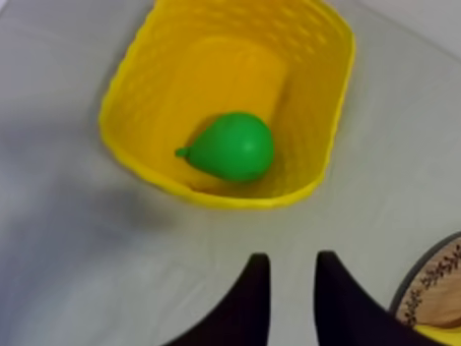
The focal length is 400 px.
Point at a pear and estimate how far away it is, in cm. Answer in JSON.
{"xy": [232, 151], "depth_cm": 35.7}
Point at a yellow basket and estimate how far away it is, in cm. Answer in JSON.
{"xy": [253, 56], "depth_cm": 43.7}
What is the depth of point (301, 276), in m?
0.42
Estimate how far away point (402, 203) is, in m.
0.47
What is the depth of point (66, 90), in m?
0.39
